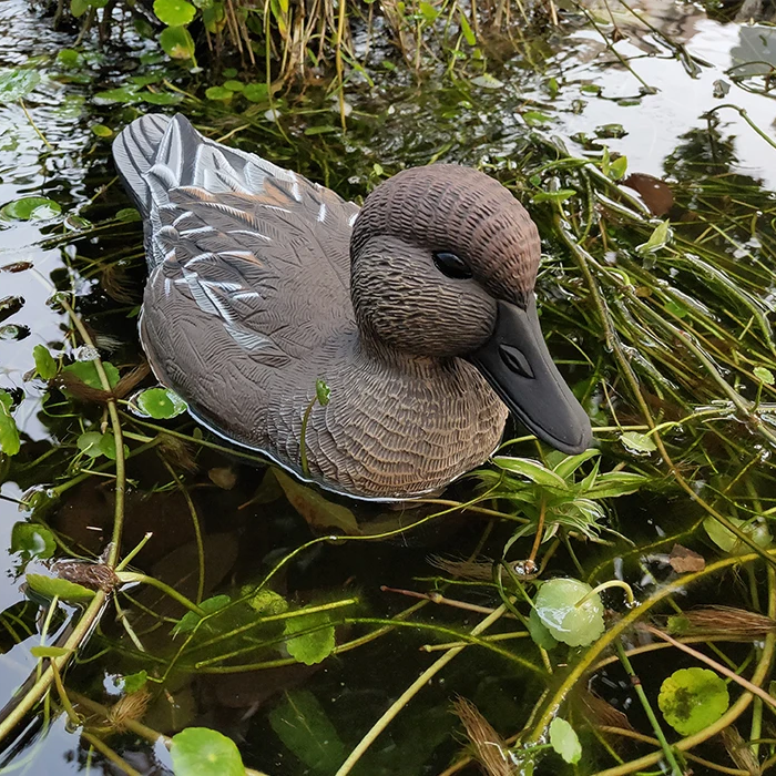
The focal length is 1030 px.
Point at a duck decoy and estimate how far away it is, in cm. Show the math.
Position in the image: (343, 312)
Edge pixels: (116, 165), (589, 428)
Size in the image = sqrt((589 - 116)^2 + (428 - 165)^2) = 541 px
True size ≈ 27.4 cm
Depth = focal length * true size / size in the image = 1030 * 27.4 / 541 = 52.2 cm
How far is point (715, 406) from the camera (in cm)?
57.7
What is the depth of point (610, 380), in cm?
60.3
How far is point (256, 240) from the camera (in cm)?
56.0
